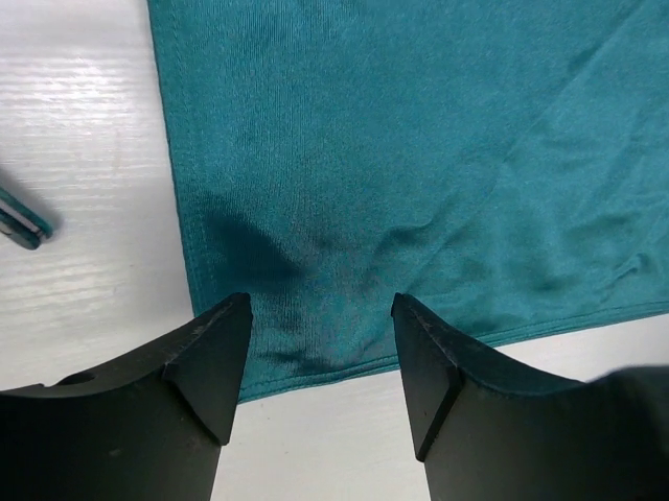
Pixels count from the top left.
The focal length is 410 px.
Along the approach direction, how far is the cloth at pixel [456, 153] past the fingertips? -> 6.9 centimetres
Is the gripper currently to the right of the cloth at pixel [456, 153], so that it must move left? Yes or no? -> no
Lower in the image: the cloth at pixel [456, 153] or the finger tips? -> the finger tips
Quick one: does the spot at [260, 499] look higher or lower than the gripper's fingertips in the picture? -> lower
